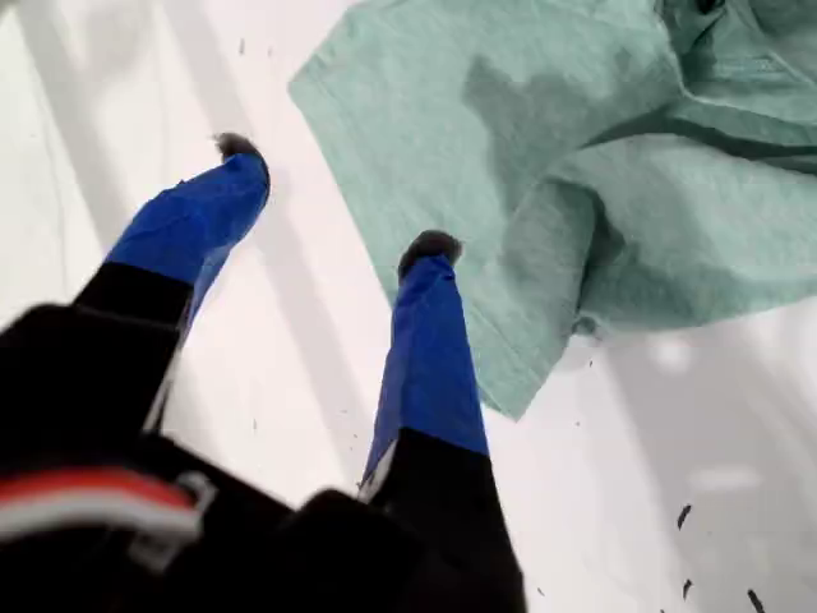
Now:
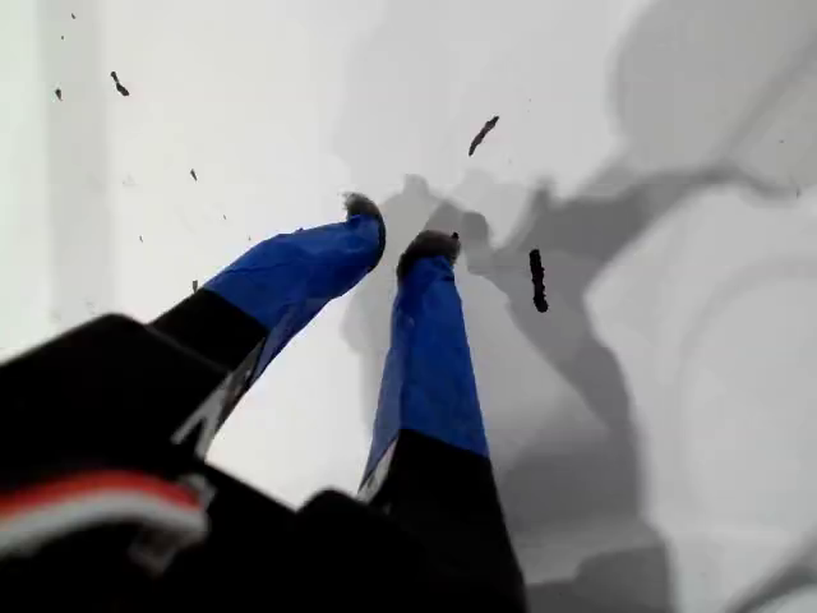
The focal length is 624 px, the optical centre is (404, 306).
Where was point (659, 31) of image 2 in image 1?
[787, 412]
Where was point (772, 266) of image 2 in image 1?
out of view
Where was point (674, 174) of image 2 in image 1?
out of view
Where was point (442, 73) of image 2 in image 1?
[652, 441]
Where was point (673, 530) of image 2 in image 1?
out of view
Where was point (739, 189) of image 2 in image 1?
out of view
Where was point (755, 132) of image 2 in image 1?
out of view
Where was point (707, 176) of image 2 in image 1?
out of view
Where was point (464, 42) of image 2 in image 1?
[661, 424]
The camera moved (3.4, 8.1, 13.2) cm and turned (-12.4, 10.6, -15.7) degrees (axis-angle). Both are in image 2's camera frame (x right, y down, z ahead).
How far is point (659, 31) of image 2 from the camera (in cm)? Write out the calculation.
In image 1: (787, 412)
Lens distortion: small
With the camera's turn undone = (787, 412) rotated by (12.4, -10.6, 15.7) degrees = (616, 348)
Disparity in y = 348 - 31 = 317 px
Pixels from centre = 348 - 306 = 42 px
Depth = (focal length · move down - pixels from centre · move ahead) / disparity = (624 · 8.1 - 42 · 13.2) / 317 = (5054.4 - 554.4) / 317 = 4500 / 317 = 14.2 cm
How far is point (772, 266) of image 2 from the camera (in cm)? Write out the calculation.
In image 1: out of view, so can't triangulate
Estimated depth ≈ 14.6 cm
